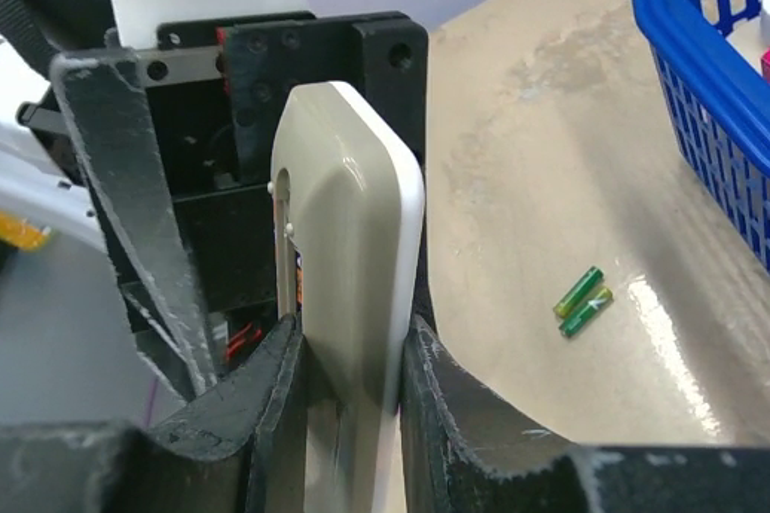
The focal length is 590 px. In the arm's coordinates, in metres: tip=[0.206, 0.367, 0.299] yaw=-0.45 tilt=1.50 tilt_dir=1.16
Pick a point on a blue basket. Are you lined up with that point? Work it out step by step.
Blue basket: at (758, 158)
Going straight down, the gripper lands at: (356, 326)
Offset right in the image ≈ 0.119 m
Offset up in the image ≈ 0.072 m
Image right, in the arm's axes = (cos(yaw), sin(yaw)) = (cos(-0.45), sin(-0.45)) = (0.900, -0.435)
Image up, in the arm's axes = (-sin(yaw), cos(yaw)) = (0.435, 0.900)
Move = offset right × image right + offset up × image up = 0.119 × (0.900, -0.435) + 0.072 × (0.435, 0.900) = (0.138, 0.013) m
Target = tip + move = (0.206, 0.367) + (0.138, 0.013) = (0.344, 0.380) m
Length of the move = √(0.138² + 0.013²) = 0.139 m
Lined up (within 0.02 m)? 0.139 ≥ 0.02, so no
